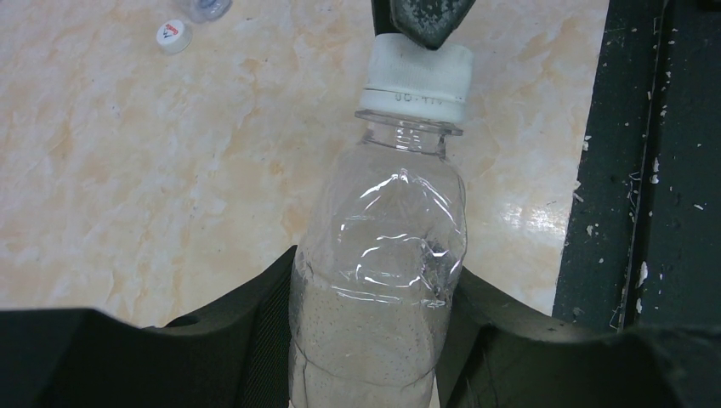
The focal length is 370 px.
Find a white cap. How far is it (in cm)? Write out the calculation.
Position in the image: (417, 87)
Opposite edges: (368, 68), (469, 88)
Size in the image = sqrt((469 - 368)^2 + (88 - 68)^2) = 103 px
Actual size ≈ 2.8 cm
Distance = focal length * actual size / size in the image = 370 * 2.8 / 103 = 10.1 cm
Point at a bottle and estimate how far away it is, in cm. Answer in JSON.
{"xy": [382, 248], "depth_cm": 9.2}
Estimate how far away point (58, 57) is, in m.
0.408
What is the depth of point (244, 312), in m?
0.079
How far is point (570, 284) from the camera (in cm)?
22.6
